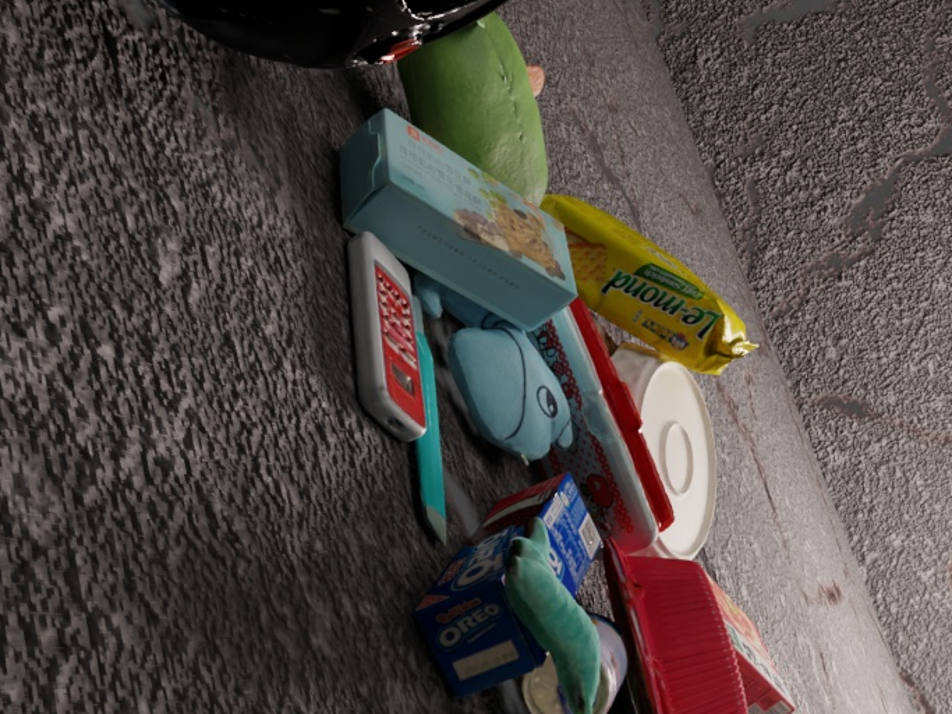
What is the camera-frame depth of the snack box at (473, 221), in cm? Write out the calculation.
Opposite edges: (339, 150), (570, 302)
Actual size parallel to the image plane ≈ 18.6 cm
Size in the image = √((570 − 339)² + (302 − 150)²) = 277 px
Focal length ≈ 1280 px
Distance = focal length × actual size ÷ size in the image = 1280 × 18.6 ÷ 277 = 85.9 cm
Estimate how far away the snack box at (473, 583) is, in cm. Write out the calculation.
Opposite edges: (584, 502), (443, 679)
Actual size parallel to the image plane ≈ 13.5 cm
Size in the image = √((584 − 443)² + (679 − 502)²) = 226 px
Distance = focal length × actual size ÷ size in the image = 1280 × 13.5 ÷ 226 = 76.5 cm
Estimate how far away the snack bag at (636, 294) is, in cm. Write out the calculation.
Opposite edges: (540, 206), (752, 351)
Actual size parallel to the image plane ≈ 23.2 cm
Size in the image = √((752 − 540)² + (351 − 206)²) = 257 px
Distance = focal length × actual size ÷ size in the image = 1280 × 23.2 ÷ 257 = 115.5 cm
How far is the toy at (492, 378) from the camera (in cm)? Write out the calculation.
Opposite edges: (418, 274), (529, 462)
Actual size parallel to the image plane ≈ 15.3 cm
Size in the image = √((529 − 418)² + (462 − 274)²) = 218 px
Distance = focal length × actual size ÷ size in the image = 1280 × 15.3 ÷ 218 = 89.8 cm
